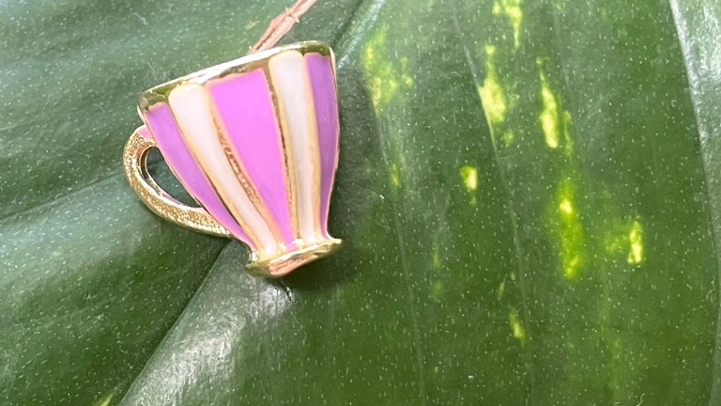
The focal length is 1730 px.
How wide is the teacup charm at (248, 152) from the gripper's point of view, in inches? 0.6 in
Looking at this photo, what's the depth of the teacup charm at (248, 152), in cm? 11.3 cm
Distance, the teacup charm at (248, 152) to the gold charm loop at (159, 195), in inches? 0.3 in
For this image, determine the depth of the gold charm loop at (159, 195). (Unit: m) 0.116 m
